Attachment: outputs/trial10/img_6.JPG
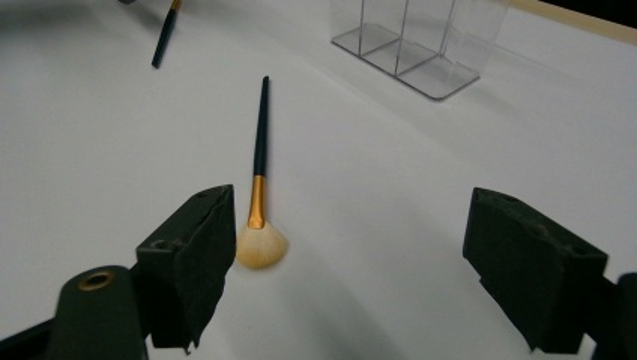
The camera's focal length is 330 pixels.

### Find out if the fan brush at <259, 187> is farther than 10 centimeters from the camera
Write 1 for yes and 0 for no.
1

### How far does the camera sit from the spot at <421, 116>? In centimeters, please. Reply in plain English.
In this image, the depth of the spot at <421, 116> is roughly 22.9 centimeters.

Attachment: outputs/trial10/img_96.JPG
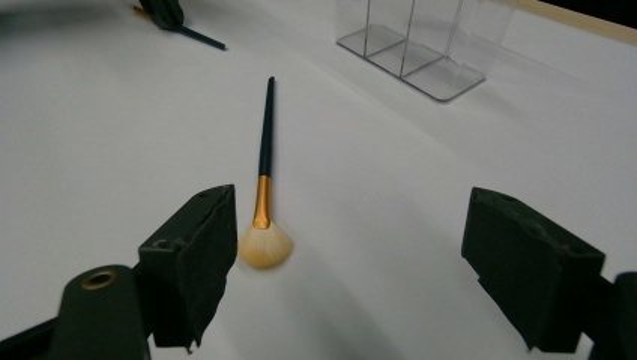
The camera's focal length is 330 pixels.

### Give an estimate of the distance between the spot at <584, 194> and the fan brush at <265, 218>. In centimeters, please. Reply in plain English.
Taking depth into account, the spot at <584, 194> and the fan brush at <265, 218> are 17.5 centimeters apart.

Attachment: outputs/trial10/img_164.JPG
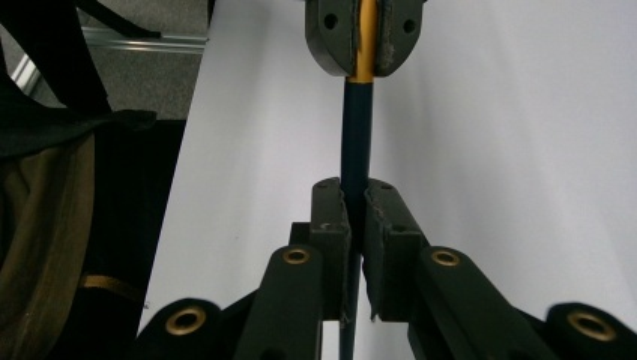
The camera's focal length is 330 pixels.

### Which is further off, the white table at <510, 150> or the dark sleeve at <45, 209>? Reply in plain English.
Measured from the camera, the farther of the white table at <510, 150> and the dark sleeve at <45, 209> is the dark sleeve.

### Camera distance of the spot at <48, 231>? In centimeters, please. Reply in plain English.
The distance from the camera to the spot at <48, 231> is 26.5 centimeters.

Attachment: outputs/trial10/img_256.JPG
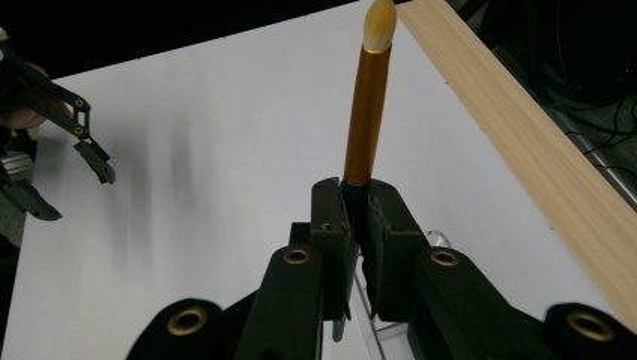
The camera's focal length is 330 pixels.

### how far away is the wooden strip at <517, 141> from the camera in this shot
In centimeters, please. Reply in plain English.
In camera coordinates, the wooden strip at <517, 141> has a depth of 38.4 centimeters.

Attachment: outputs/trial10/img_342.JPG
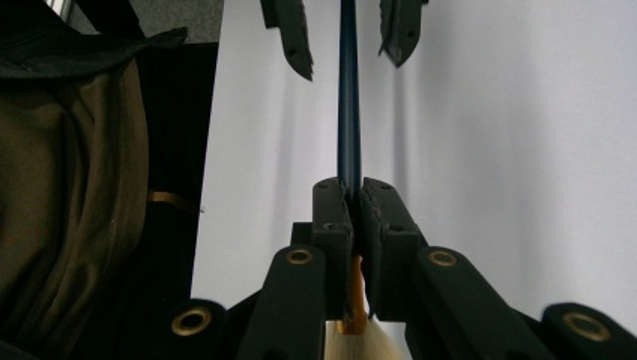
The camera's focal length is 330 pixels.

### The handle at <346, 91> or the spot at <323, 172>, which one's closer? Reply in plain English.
Measured from the camera, the closer of the spot at <323, 172> and the handle at <346, 91> is the handle at <346, 91>.

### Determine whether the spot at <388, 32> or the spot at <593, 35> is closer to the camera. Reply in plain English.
Between the spot at <593, 35> and the spot at <388, 32>, the nearer to the camera turns out to be the spot at <388, 32>.

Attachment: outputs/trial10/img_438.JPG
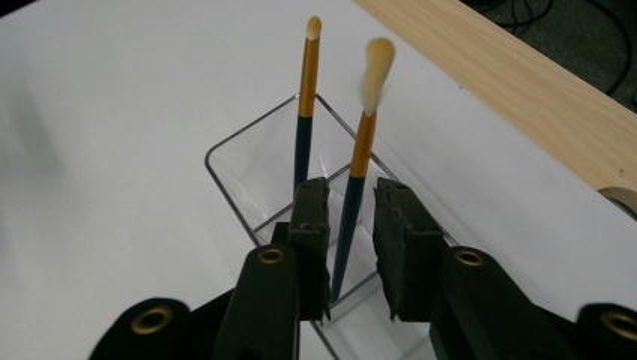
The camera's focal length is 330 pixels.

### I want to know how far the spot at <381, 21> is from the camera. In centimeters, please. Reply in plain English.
The spot at <381, 21> has a depth from the camera of 35.1 centimeters.

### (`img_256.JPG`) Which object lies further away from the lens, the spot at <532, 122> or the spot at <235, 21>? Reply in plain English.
Looking at the spot at <532, 122> and the spot at <235, 21>, the one further back is the spot at <235, 21>.

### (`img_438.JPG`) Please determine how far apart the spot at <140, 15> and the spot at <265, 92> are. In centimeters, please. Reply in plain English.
The straight-line distance between the spot at <140, 15> and the spot at <265, 92> is 19.6 centimeters.

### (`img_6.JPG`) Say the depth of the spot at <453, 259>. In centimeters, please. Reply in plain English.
The camera depth at the spot at <453, 259> is 15.7 centimeters.

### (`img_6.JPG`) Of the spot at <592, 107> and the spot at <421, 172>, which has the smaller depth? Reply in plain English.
Out of the spot at <592, 107> and the spot at <421, 172>, closest to the camera is the spot at <421, 172>.

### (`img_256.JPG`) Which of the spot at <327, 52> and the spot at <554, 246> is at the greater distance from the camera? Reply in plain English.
Of the spot at <327, 52> and the spot at <554, 246>, the more distant from the viewpoint is the spot at <327, 52>.

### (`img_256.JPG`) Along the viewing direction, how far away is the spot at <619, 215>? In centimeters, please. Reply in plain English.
In camera coordinates, the spot at <619, 215> has a depth of 33.6 centimeters.

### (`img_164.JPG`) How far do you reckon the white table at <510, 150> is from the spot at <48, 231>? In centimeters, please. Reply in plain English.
The vector from the white table at <510, 150> to the spot at <48, 231> has a length of 36.3 centimeters.

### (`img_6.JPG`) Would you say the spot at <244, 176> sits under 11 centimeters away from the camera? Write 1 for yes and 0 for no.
0

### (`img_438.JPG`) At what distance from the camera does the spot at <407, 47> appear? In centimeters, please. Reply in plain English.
The z-distance from the camera to the spot at <407, 47> is 30.3 centimeters.

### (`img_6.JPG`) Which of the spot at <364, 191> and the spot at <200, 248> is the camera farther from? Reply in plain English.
For the spot at <364, 191> versus the spot at <200, 248>, the deeper object is the spot at <364, 191>.

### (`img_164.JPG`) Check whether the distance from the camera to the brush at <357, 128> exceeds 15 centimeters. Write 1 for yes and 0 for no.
0

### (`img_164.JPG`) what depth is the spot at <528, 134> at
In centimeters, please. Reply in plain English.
The camera sees the spot at <528, 134> at a depth of 23.8 centimeters.

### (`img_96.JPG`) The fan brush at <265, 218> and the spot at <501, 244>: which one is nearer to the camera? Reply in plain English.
Between the spot at <501, 244> and the fan brush at <265, 218>, the nearer to the camera turns out to be the spot at <501, 244>.

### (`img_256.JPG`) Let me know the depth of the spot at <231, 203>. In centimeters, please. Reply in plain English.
The image puts the spot at <231, 203> at a depth of 34.1 centimeters.

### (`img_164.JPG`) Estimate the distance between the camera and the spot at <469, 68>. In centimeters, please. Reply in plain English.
The spot at <469, 68> sits 26.7 centimeters from the camera.

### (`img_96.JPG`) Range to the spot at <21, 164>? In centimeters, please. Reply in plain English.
The camera's distance to the spot at <21, 164> comes out to 22.2 centimeters.

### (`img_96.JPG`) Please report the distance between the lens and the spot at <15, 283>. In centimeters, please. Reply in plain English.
Measured from the camera, the spot at <15, 283> is 16.3 centimeters away.

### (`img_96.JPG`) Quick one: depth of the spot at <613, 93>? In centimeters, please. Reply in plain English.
The spot at <613, 93> is at a depth of 24.0 centimeters.

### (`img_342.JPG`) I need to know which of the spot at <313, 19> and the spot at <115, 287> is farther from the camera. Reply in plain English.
Of the spot at <313, 19> and the spot at <115, 287>, the one sitting further away is the spot at <115, 287>.

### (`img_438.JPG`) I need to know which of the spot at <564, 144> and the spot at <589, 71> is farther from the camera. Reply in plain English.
Of the pair the spot at <564, 144> and the spot at <589, 71>, the one farther out is the spot at <589, 71>.

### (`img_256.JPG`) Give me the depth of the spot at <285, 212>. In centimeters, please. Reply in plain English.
The camera sees the spot at <285, 212> at a depth of 33.1 centimeters.

